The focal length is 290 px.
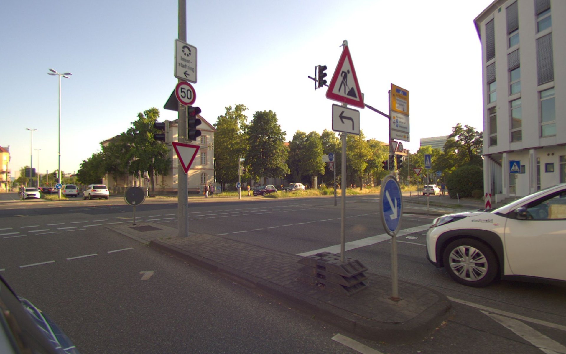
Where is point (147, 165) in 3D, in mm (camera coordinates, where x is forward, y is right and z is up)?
(51013, -22666, 1824)

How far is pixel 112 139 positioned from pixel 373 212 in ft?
251

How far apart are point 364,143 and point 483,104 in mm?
24975

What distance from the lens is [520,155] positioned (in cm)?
2352

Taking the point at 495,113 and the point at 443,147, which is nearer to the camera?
the point at 495,113

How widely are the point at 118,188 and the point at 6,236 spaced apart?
74.5 metres

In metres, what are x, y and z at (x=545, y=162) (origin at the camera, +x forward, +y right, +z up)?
(21.44, 19.47, 0.93)

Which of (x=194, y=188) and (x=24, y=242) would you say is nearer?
(x=24, y=242)

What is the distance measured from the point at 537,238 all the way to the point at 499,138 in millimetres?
25296

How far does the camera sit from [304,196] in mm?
35030

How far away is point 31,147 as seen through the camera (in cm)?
6715

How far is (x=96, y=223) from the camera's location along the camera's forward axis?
436 inches

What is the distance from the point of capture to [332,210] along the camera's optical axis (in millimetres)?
17873

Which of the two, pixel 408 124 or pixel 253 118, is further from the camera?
pixel 253 118

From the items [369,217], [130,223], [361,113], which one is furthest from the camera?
[369,217]

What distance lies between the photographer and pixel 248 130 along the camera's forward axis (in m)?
60.3

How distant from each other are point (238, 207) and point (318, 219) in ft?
26.5

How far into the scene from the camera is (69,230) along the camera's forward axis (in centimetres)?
919

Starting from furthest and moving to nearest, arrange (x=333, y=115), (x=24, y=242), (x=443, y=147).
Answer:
(x=443, y=147) > (x=24, y=242) > (x=333, y=115)

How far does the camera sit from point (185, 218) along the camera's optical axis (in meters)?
12.7

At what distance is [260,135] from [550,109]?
42.3 meters

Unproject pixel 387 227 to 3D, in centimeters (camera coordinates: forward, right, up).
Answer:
(1038, 384, -175)

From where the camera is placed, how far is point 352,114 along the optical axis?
3.67 m
